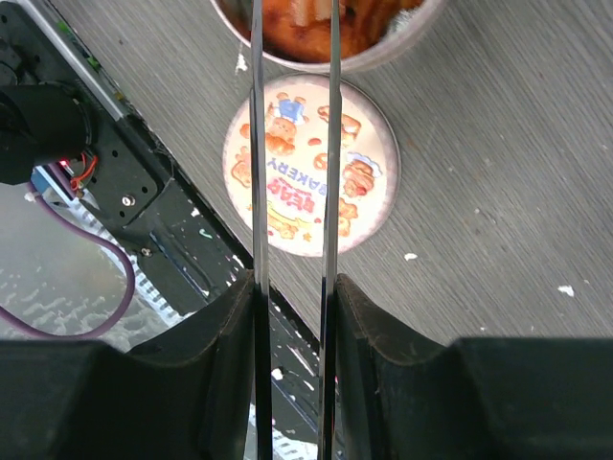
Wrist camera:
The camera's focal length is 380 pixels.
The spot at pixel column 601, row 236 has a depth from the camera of 238 mm.
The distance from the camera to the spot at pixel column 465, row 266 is 274 mm.
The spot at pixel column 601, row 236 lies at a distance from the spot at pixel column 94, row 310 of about 474 mm.
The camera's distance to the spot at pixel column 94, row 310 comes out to 424 mm.
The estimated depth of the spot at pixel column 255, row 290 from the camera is 130 mm.
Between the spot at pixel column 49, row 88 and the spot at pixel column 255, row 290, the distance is 290 mm.
